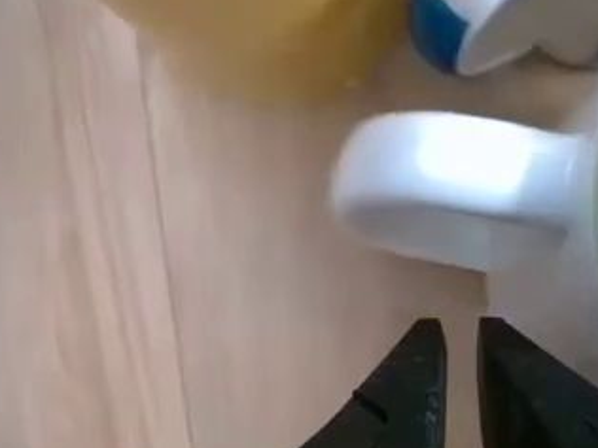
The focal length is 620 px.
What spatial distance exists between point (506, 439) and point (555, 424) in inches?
0.67

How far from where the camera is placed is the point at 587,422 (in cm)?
6.3

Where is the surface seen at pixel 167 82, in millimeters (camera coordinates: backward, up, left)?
(-236, 52, 46)

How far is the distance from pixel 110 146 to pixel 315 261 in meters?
0.09

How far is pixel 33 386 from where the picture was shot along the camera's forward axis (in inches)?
8.80

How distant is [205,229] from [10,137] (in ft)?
0.26

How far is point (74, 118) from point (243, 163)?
6.3 centimetres

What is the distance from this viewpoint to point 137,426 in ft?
0.71

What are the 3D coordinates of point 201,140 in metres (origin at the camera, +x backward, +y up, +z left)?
(-0.231, 0.030, 0.034)

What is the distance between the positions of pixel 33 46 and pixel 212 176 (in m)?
0.08

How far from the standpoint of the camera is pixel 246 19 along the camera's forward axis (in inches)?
5.02

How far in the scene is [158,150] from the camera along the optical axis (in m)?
0.23

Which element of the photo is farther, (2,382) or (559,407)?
(2,382)

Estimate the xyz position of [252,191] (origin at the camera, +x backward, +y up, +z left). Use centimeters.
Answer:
(-22.5, 1.1, 1.5)

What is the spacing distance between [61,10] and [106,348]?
0.13 meters

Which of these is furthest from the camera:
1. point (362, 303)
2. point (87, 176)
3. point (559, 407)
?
point (87, 176)

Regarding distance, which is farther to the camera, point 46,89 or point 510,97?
point 46,89

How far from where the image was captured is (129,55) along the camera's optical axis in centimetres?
24.0

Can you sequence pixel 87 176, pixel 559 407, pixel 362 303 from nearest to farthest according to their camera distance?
pixel 559 407, pixel 362 303, pixel 87 176

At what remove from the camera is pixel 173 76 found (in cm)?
23.6

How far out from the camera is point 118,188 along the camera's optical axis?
232 millimetres

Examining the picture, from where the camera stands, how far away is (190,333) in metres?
0.22

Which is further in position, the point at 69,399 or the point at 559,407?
the point at 69,399
